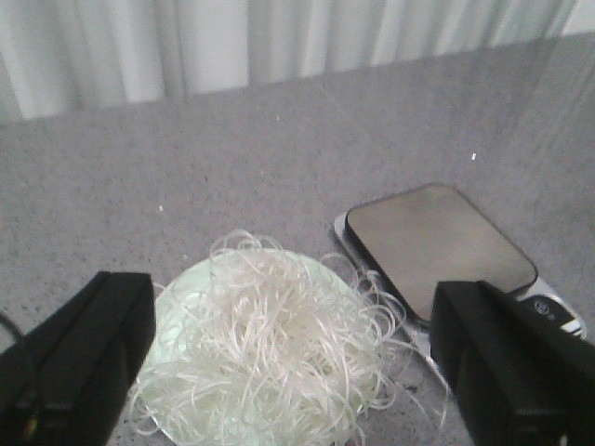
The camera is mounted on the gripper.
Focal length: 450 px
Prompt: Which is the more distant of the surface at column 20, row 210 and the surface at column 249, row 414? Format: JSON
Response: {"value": "surface at column 20, row 210"}

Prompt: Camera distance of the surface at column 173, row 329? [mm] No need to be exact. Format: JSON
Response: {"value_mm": 337}

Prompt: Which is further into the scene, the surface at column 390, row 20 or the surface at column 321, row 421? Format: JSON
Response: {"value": "surface at column 390, row 20"}

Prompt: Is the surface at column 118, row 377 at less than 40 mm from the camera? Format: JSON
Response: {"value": false}

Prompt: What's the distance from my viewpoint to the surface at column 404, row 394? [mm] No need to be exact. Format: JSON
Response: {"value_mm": 359}

